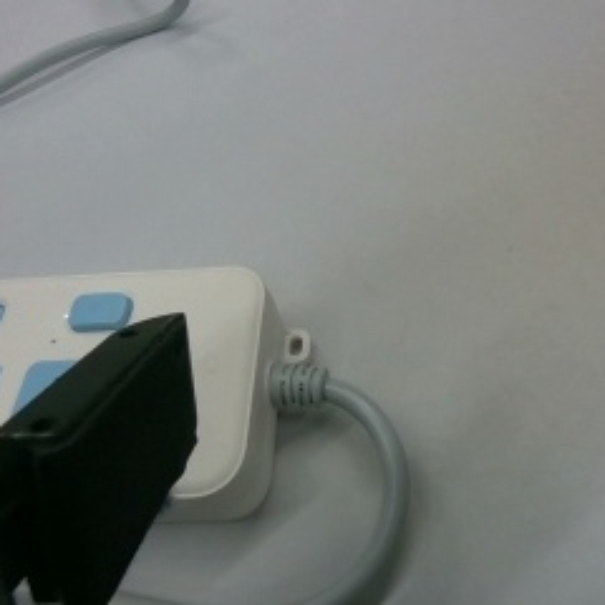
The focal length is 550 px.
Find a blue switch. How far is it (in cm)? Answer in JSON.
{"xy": [99, 311], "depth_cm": 16.4}
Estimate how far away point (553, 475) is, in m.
0.158
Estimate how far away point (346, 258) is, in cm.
20.7
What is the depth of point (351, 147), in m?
0.241
